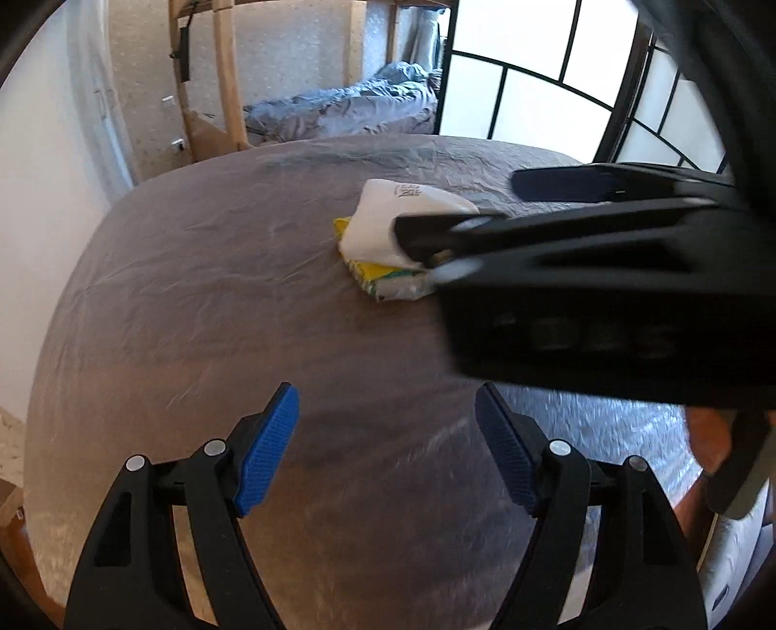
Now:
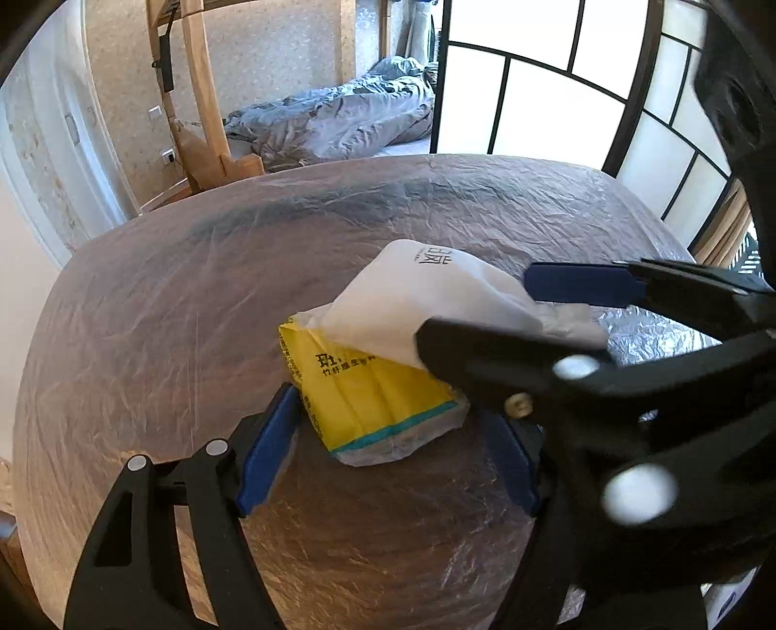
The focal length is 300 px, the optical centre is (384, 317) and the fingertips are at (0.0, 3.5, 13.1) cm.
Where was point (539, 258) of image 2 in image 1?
[510, 196]
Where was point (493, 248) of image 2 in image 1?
[478, 188]
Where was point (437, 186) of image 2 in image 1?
[438, 153]
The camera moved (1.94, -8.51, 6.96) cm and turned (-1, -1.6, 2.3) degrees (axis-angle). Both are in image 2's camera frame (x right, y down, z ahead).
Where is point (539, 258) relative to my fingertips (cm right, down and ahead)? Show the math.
Match in image 1: (510, 196)
Lens distortion: too large to triangulate
Depth ≈ 17.3 cm
Right of the camera ≈ 10.0 cm
Down from the camera ≈ -3.8 cm
From the fingertips = (right, down, depth) − fingertips = (10.0, -3.8, 17.3) − (0.0, 3.5, 13.1) = (10.0, -7.3, 4.2) cm
If I closed now, would that point be between the fingertips? no
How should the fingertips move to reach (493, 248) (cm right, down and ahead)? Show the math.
Match in image 1: (478, 188)
Lens distortion: too large to triangulate
Depth ≈ 17.6 cm
Right of the camera ≈ 6.9 cm
Down from the camera ≈ -4.3 cm
From the fingertips = (right, down, depth) − fingertips = (6.9, -4.3, 17.6) − (0.0, 3.5, 13.1) = (6.9, -7.8, 4.5) cm
If I closed now, would that point be between the fingertips? no
